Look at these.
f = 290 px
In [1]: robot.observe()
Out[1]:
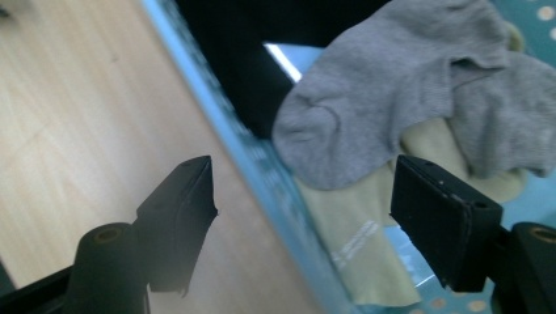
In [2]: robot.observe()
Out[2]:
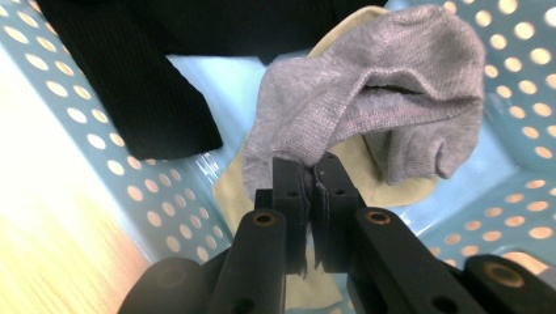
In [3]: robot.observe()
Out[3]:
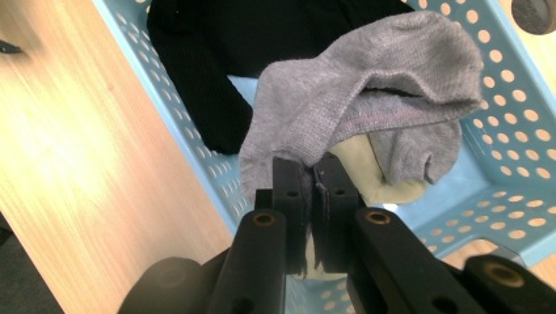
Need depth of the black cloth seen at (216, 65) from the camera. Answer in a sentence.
The camera sees the black cloth seen at (216, 65) at a depth of 24.0 cm.

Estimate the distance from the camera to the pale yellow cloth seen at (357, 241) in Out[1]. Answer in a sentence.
The distance from the camera to the pale yellow cloth seen at (357, 241) in Out[1] is 18.5 cm.

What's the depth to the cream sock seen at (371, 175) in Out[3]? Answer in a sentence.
From the look of it, the cream sock seen at (371, 175) in Out[3] is 23.3 cm from the camera.

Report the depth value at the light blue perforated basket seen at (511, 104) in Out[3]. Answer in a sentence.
In camera coordinates, the light blue perforated basket seen at (511, 104) in Out[3] has a depth of 19.2 cm.

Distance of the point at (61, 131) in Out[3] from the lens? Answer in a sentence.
From the lens, the point at (61, 131) in Out[3] is about 26.2 cm away.

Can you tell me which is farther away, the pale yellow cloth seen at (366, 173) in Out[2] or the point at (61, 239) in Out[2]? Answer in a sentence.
Of the pair the pale yellow cloth seen at (366, 173) in Out[2] and the point at (61, 239) in Out[2], the one farther out is the point at (61, 239) in Out[2].

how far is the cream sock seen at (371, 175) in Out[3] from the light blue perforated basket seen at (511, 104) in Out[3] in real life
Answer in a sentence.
The estimated distance from the cream sock seen at (371, 175) in Out[3] to the light blue perforated basket seen at (511, 104) in Out[3] is 10.6 cm.

